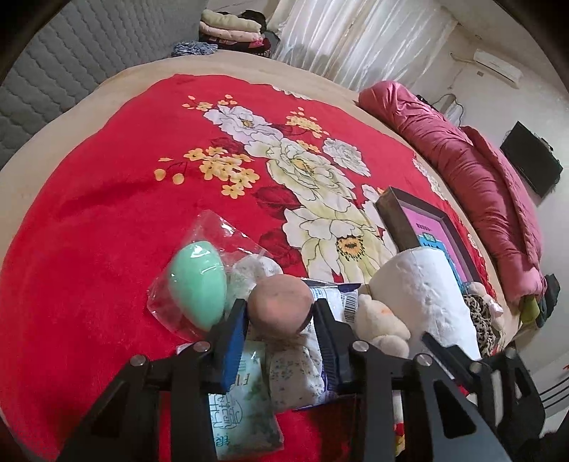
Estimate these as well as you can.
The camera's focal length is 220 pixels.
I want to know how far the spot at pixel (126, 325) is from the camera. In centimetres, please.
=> The photo places the spot at pixel (126, 325) at a depth of 11.5 cm.
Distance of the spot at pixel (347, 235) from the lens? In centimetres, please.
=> The spot at pixel (347, 235) sits 24.5 cm from the camera.
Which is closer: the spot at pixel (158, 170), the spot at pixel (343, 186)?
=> Of the spot at pixel (158, 170) and the spot at pixel (343, 186), the shallower in depth is the spot at pixel (158, 170).
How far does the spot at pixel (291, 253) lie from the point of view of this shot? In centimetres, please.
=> Judging by eye, the spot at pixel (291, 253) is 20.3 cm from the camera.
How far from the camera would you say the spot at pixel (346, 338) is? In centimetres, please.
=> Relative to the camera, the spot at pixel (346, 338) sits at a depth of 8.5 cm.
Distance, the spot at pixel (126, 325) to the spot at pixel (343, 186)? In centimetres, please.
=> The Euclidean distance from the spot at pixel (126, 325) to the spot at pixel (343, 186) measures 32.0 cm.
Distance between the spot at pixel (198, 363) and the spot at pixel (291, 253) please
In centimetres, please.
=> distance from the spot at pixel (198, 363) to the spot at pixel (291, 253) is roughly 14.6 cm
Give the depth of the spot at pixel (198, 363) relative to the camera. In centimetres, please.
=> The distance from the camera to the spot at pixel (198, 363) is 6.7 cm.
